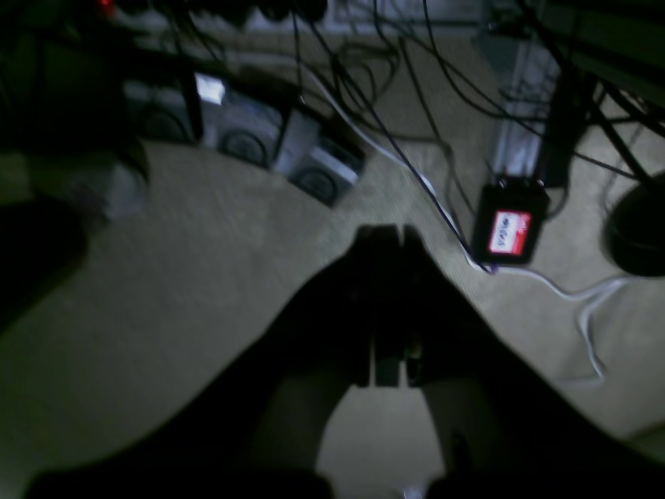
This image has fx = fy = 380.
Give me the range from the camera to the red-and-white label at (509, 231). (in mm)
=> Roughly 545 mm.
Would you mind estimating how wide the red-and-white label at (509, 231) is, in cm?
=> I'd say 5.0 cm.
